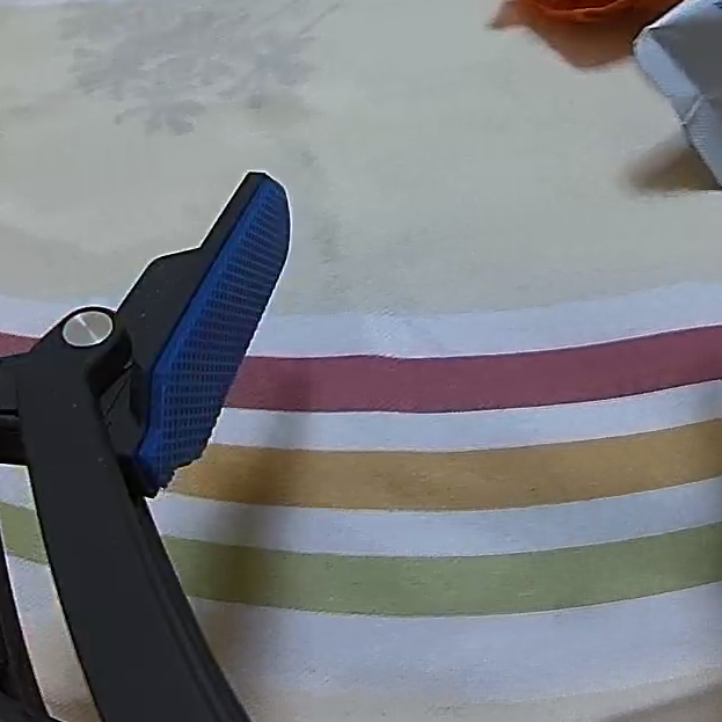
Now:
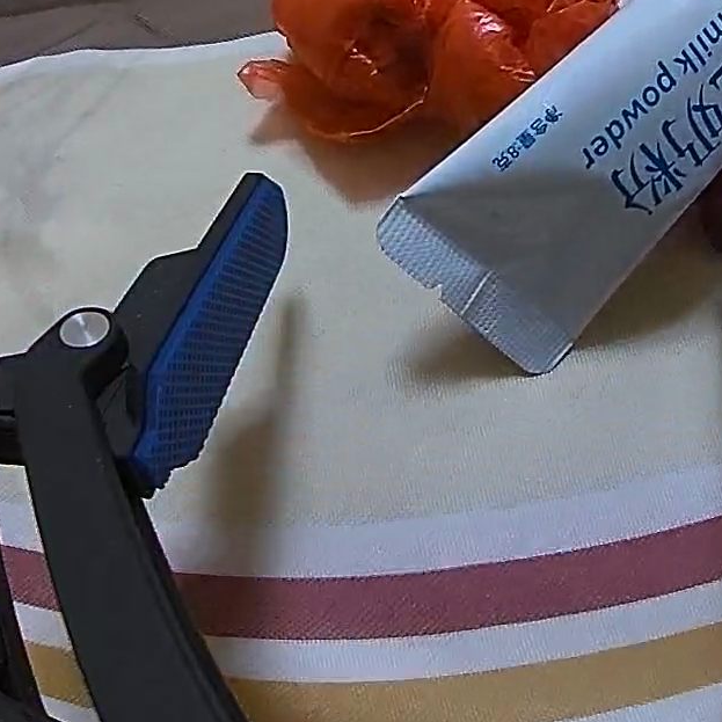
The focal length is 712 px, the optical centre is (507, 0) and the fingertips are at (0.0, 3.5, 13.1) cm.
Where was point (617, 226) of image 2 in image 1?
out of view
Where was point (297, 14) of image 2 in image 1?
out of view
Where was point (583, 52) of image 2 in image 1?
out of view
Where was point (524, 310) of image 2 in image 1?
[721, 132]
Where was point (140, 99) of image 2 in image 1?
out of view
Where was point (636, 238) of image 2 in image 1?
out of view
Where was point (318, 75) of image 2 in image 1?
out of view
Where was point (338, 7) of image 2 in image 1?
out of view
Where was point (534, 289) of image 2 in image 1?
out of view
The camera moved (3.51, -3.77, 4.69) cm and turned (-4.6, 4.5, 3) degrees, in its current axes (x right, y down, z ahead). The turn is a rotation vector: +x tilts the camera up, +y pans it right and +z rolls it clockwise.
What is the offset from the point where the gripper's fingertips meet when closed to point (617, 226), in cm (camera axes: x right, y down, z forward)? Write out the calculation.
In image 1: out of view, so can't triangulate
Depth ≈ 11.0 cm
Right of the camera ≈ 1.8 cm
Down from the camera ≈ 3.7 cm
From the fingertips = (right, down, depth) - fingertips = (1.8, 3.7, 11.0) - (0.0, 3.5, 13.1) = (1.8, 0.2, -2.1) cm
Between the fingers? yes
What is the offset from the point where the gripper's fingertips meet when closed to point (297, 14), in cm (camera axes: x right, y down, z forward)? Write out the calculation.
In image 1: out of view, so can't triangulate
Depth ≈ 13.6 cm
Right of the camera = (x - centre x) × depth / focal length = (297 - 507) × 13.6 / 712 = -4.0 cm
Down from the camera = (y - centre y) × depth / focal length = (14 - 0) × 13.6 / 712 = 0.3 cm
From the fingertips = (right, down, depth) - fingertips = (-4.0, 0.3, 13.6) - (0.0, 3.5, 13.1) = (-4.0, -3.2, 0.5) cm
Between the fingers? no
